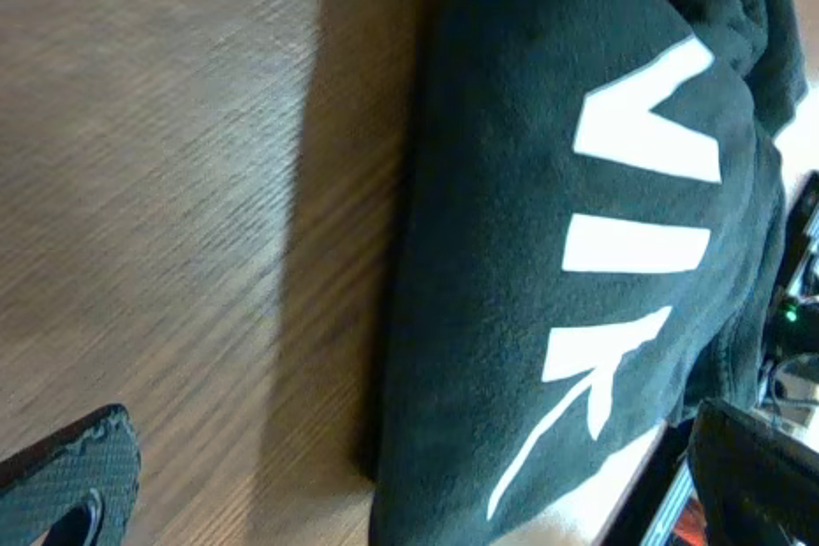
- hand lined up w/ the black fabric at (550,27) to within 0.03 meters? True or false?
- False
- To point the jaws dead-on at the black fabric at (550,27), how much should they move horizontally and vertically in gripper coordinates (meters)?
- Right: 0.031 meters / up: 0.057 meters
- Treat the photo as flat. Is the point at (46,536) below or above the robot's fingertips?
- Below
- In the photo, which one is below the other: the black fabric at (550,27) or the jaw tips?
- The jaw tips
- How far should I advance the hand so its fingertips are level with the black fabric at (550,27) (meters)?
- Approximately 0.066 meters
